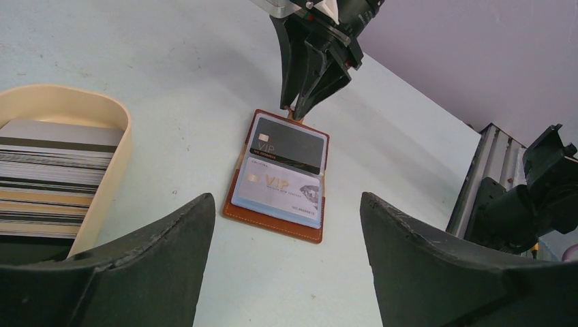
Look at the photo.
small reddish-brown stitched-leather card holder (x, y) ... [269, 224]
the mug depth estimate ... not found
pixel of the pale silver-blue VIP card ... [279, 191]
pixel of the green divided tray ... not in the image
dark grey plastic VIP card (x, y) ... [285, 144]
